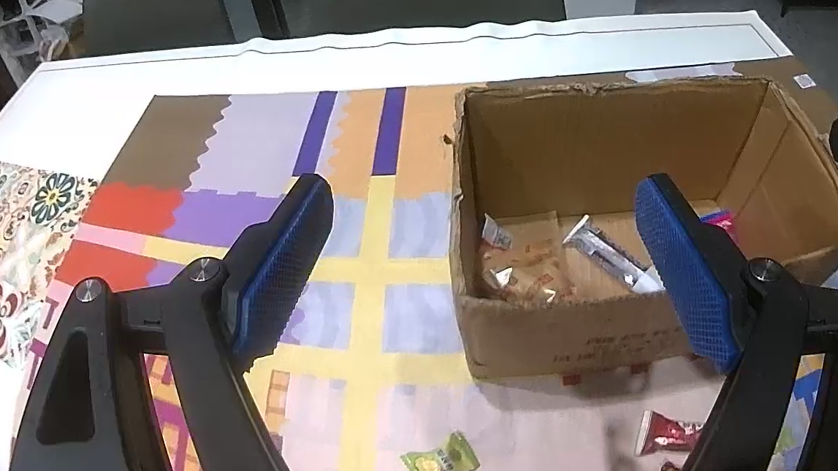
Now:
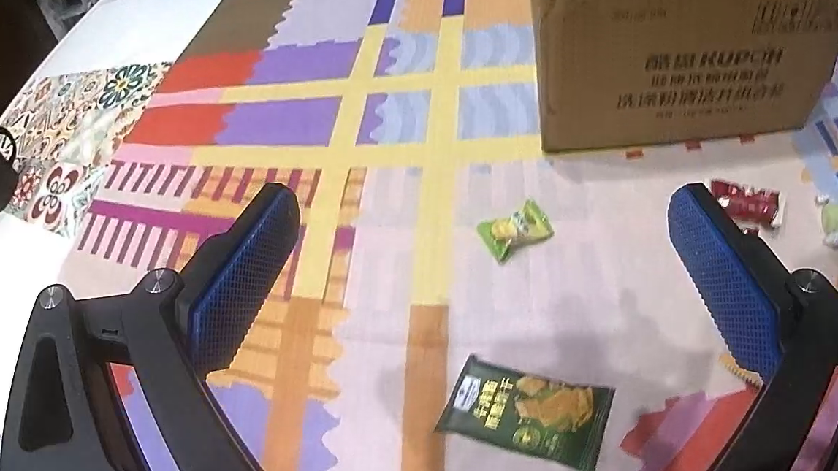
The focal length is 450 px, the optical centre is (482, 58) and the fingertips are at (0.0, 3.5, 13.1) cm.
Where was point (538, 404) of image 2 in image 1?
out of view
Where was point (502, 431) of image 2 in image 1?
out of view
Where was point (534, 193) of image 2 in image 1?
[460, 423]
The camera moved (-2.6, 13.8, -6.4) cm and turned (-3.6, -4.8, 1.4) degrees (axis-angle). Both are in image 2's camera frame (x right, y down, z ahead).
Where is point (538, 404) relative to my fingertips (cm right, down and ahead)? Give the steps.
Match in image 1: out of view, so can't triangulate
Estimated depth ≈ 18.7 cm
Right of the camera ≈ 3.0 cm
Down from the camera ≈ 18.5 cm
From the fingertips = (right, down, depth) − fingertips = (3.0, 18.5, 18.7) − (0.0, 3.5, 13.1) = (3.0, 15.0, 5.6) cm
Between the fingers? no
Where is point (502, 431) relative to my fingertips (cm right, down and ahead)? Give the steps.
Match in image 1: out of view, so can't triangulate
Estimated depth ≈ 17.7 cm
Right of the camera ≈ 1.0 cm
Down from the camera ≈ 19.8 cm
From the fingertips = (right, down, depth) − fingertips = (1.0, 19.8, 17.7) − (0.0, 3.5, 13.1) = (1.0, 16.3, 4.6) cm
Between the fingers? no
